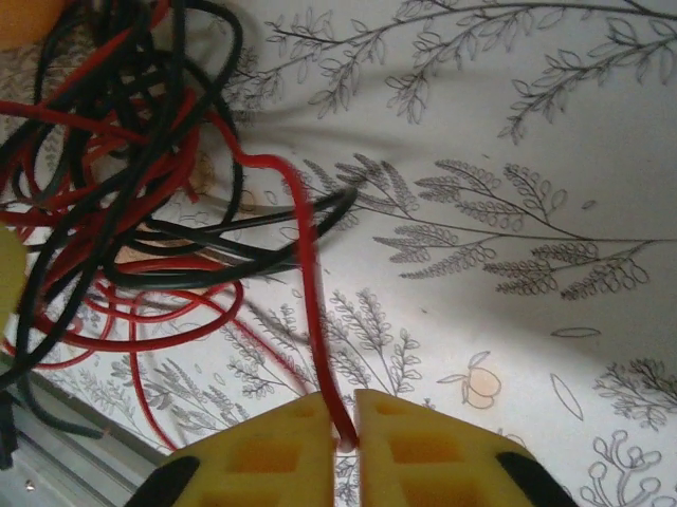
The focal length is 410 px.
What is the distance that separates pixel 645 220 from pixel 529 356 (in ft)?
0.147

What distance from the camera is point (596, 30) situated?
0.297 feet

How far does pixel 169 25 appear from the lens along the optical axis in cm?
15.0

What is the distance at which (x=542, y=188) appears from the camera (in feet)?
0.337

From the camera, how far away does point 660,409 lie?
0.329ft

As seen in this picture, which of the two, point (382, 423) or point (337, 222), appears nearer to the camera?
point (382, 423)

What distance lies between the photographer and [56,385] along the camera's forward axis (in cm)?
26.5

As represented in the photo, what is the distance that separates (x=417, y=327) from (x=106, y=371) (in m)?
0.190

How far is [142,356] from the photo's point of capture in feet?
0.681

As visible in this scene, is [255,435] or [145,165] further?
[145,165]

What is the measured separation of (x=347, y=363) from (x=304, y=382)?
0.076 ft

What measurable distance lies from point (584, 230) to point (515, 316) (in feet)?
0.094

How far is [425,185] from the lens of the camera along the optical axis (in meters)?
0.117

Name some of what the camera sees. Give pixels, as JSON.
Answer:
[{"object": "red cable", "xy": [306, 274]}]

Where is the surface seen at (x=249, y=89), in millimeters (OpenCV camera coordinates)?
(-32, -56, 140)

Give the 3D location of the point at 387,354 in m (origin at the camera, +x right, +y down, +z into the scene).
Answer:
(0.015, 0.033, 0.136)

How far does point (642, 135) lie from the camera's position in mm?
91

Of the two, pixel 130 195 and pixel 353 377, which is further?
pixel 353 377
